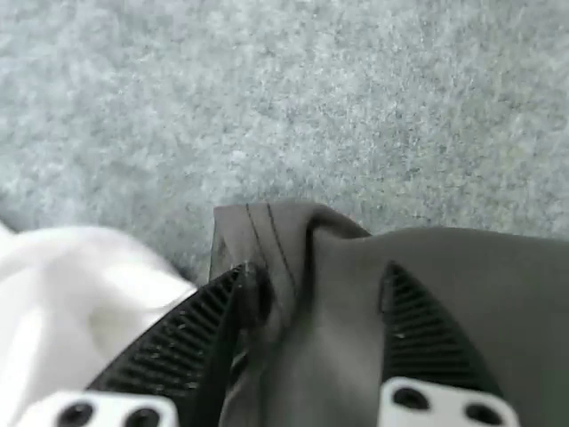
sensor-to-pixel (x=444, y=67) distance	14.4 cm
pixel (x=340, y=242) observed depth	13.3 cm
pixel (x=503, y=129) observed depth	14.4 cm
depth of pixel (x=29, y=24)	14.6 cm
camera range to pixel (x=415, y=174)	14.4 cm
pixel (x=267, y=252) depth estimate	13.2 cm
